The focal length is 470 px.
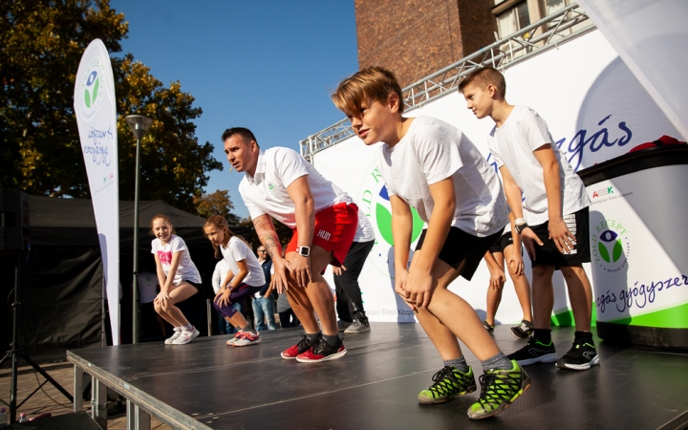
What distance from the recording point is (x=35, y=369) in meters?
4.14

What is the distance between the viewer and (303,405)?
69.0 inches

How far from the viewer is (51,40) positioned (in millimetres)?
12016

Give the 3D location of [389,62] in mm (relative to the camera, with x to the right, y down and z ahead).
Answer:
(1844, -6192, 18984)

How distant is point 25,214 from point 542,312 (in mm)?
4552

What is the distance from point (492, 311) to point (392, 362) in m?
1.97

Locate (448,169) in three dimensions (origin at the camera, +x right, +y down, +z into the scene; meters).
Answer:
(0.37, -0.16, 1.64)

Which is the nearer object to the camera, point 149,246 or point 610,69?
point 610,69

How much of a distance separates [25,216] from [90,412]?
1.93 m

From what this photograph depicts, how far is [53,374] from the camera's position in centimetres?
684

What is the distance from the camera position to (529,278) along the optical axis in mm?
4809

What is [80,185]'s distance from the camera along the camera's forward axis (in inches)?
520

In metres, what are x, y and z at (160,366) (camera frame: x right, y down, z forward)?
(-1.19, 0.98, 3.03)

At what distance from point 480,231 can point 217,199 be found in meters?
31.1

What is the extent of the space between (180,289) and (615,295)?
382 centimetres

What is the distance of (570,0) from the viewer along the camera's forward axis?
15.3m

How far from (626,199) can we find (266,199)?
89.3 inches

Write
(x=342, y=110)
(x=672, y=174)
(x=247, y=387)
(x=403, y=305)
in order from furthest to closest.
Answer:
(x=403, y=305) → (x=672, y=174) → (x=247, y=387) → (x=342, y=110)

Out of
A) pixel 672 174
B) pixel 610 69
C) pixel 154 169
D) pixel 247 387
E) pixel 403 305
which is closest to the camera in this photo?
pixel 247 387

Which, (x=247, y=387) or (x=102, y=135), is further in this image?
(x=102, y=135)

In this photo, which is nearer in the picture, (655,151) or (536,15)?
(655,151)

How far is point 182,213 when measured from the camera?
10039 millimetres

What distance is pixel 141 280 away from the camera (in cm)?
907
